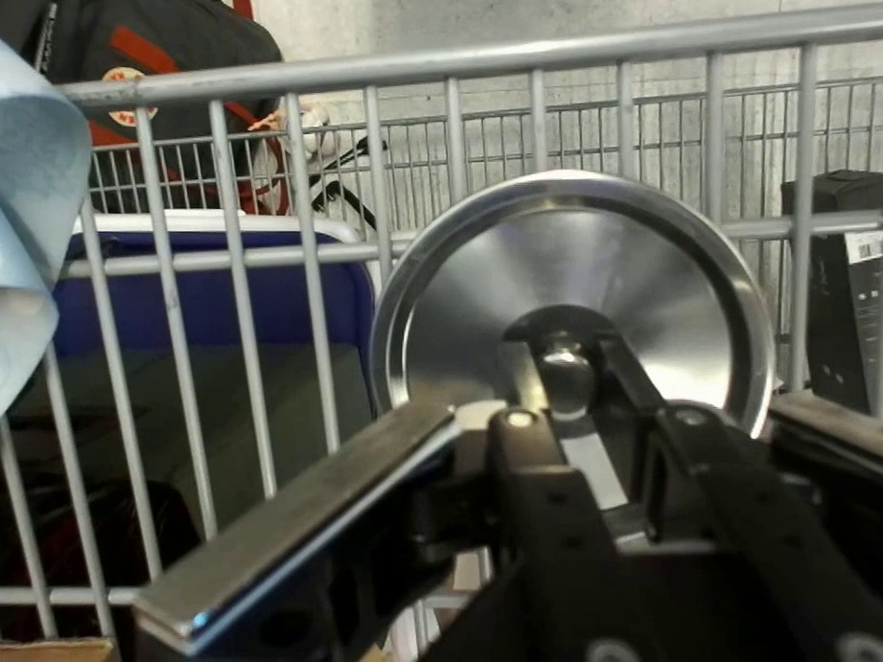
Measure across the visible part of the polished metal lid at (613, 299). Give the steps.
Physical size ~ 9.2 cm
Endpoints: (387, 287), (764, 308)
Size in pixels = sqrt((764 - 387)**2 + (308 - 287)**2) = 378 px
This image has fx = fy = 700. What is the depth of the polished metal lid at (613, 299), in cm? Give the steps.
Distance from the camera = focal length * physical size / size in pixels = 700 * 9.2 / 378 = 17.0 cm
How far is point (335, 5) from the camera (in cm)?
83.0
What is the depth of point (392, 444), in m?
0.12
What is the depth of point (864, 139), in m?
0.73
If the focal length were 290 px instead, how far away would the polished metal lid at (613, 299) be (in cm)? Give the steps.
Distance from the camera = focal length * physical size / size in pixels = 290 * 9.2 / 378 = 7.1 cm
